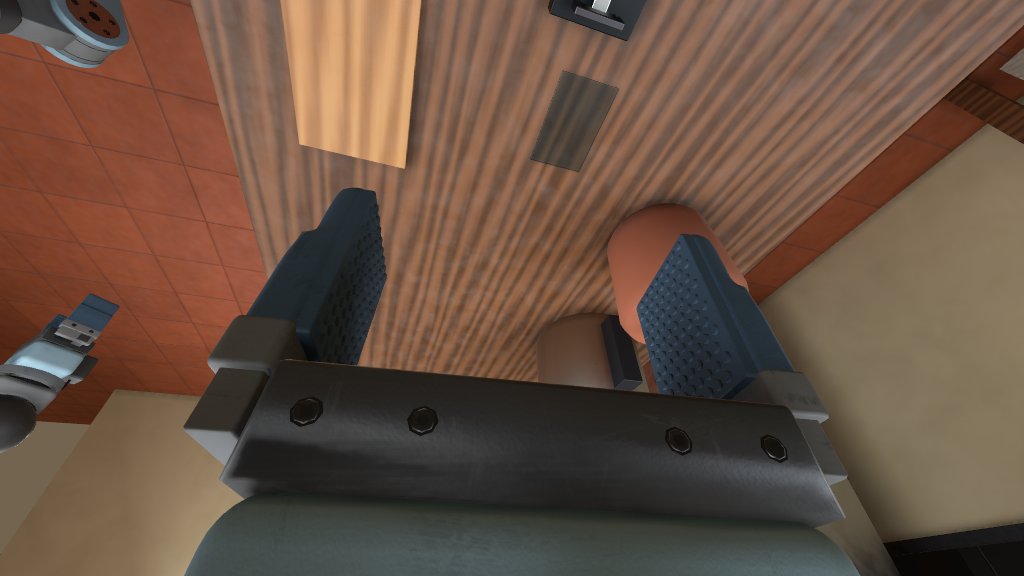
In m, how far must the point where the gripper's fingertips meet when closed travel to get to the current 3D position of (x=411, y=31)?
0.557

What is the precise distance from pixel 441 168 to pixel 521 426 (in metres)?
0.717

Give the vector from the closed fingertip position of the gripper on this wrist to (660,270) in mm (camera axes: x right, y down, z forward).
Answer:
(47, 5, 0)

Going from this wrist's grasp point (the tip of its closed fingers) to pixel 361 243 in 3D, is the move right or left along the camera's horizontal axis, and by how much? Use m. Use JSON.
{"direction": "left", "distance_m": 0.044}

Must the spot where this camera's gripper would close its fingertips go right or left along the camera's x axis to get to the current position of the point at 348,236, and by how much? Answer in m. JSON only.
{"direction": "left", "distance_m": 0.046}

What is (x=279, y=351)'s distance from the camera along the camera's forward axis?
72mm

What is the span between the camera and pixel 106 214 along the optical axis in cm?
190.9

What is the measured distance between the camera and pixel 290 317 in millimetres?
77

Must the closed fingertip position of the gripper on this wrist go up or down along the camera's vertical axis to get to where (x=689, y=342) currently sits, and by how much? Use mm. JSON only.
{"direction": "down", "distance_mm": 26}

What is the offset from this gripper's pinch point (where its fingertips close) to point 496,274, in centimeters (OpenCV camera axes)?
(-4.3, -2.3, 82.0)

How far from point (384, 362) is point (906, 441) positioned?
2337mm

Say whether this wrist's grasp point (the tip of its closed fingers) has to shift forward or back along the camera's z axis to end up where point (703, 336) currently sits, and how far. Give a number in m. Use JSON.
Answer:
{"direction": "back", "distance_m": 0.028}

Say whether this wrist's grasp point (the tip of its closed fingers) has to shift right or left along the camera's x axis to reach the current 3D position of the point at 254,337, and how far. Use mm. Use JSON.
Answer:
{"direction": "left", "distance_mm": 53}

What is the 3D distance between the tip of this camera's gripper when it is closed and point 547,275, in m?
0.833

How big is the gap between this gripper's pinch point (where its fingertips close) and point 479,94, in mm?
579

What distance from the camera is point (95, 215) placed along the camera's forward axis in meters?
1.912

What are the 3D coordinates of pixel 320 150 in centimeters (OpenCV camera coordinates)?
(-34.5, -24.8, 68.7)

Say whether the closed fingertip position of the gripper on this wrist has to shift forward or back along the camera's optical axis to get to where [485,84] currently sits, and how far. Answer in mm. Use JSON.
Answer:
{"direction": "forward", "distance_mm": 478}

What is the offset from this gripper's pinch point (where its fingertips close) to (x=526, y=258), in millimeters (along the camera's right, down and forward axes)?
(31, -60, 780)

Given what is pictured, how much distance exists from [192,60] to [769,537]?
2005mm
